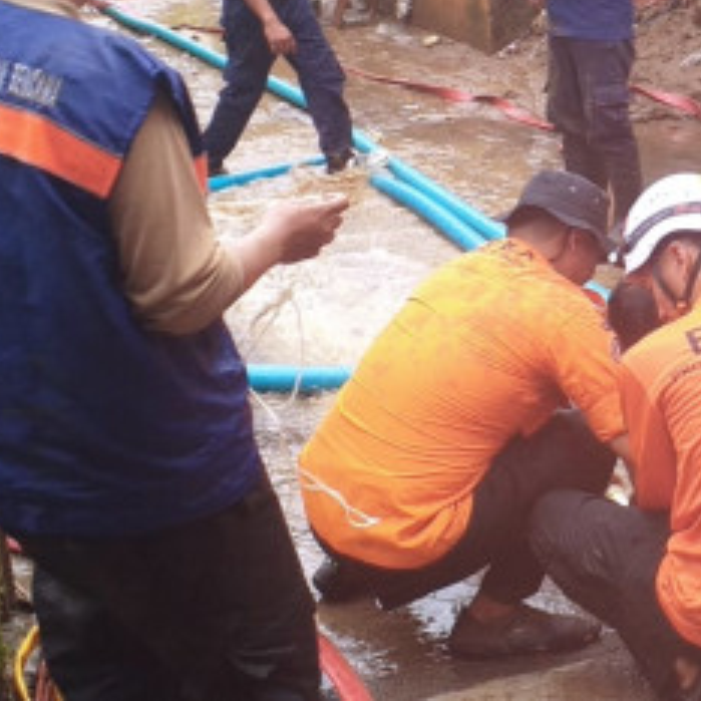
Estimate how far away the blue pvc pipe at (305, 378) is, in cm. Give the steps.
Opposite edges: (247, 378), (346, 381)
True size ≈ 35.3 cm
Size in pixels = sqrt((346 - 247)^2 + (381 - 378)^2) = 99 px
Focal length ≈ 1500 px
Distance from the camera = focal length * true size / size in pixels = 1500 * 35.3 / 99 = 534.8 cm
